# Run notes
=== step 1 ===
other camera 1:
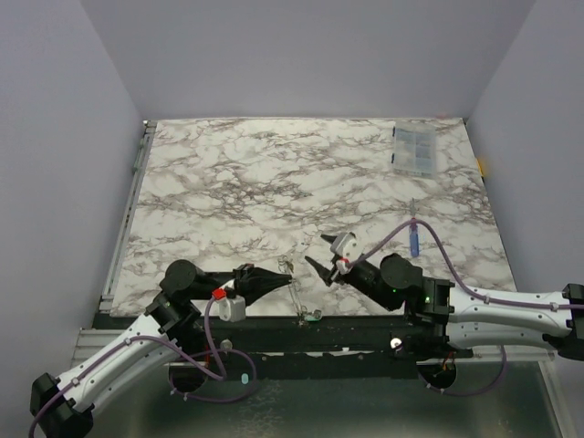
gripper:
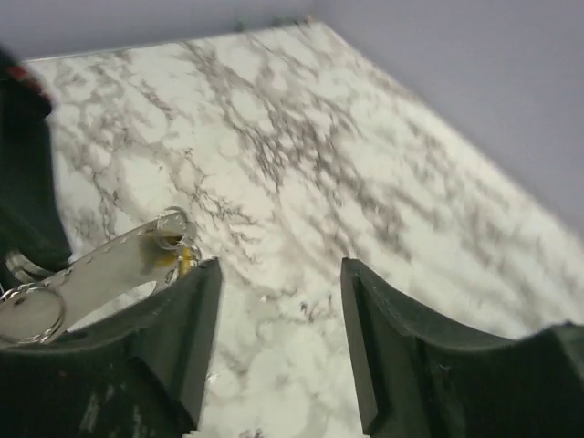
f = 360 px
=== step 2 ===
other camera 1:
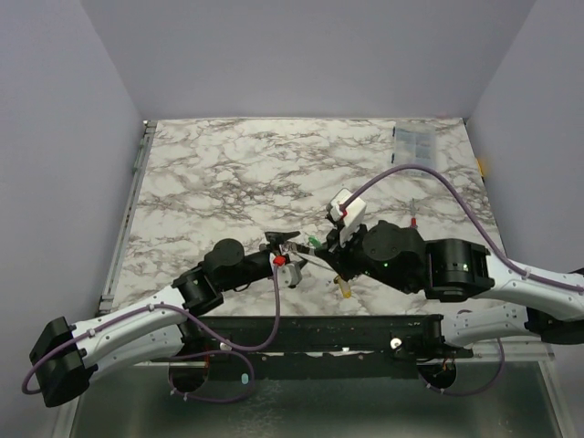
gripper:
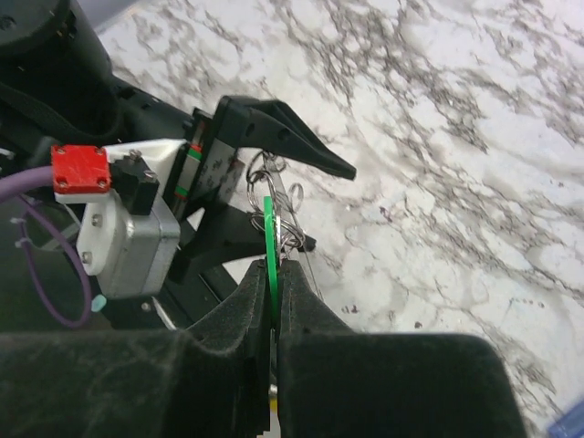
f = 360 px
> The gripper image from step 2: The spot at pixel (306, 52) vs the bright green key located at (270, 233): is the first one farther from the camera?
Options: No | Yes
Yes
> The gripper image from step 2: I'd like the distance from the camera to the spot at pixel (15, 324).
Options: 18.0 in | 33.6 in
18.0 in
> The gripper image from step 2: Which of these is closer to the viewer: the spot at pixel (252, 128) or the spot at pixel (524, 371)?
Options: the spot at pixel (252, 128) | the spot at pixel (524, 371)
the spot at pixel (252, 128)
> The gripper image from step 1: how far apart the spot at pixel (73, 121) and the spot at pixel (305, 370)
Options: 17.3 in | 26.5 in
17.3 in
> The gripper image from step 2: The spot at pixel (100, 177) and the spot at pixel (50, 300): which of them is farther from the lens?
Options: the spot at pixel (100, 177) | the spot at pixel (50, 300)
the spot at pixel (50, 300)
